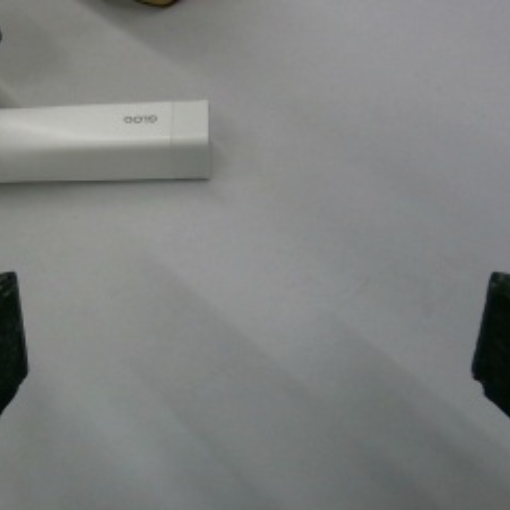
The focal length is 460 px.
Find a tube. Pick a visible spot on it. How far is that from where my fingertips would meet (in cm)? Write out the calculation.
Where the fingertips would meet: at (241, 281), depth ≈ 11.2 cm
Tube: at (75, 141), depth ≈ 14.5 cm
Forward = object depth − fingertip depth = 14.5 − 11.2 = 3.3 cm
Right of the fingertips ≈ -5.0 cm
Down from the fingertips ≈ -4.2 cm
Distance = √(forward² + right² + down²) = √(3.3² + (-5.0)² + (-4.2)²) = 7.3 cm
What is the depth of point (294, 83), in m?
0.176
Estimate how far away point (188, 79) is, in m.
0.180
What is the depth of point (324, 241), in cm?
14.4
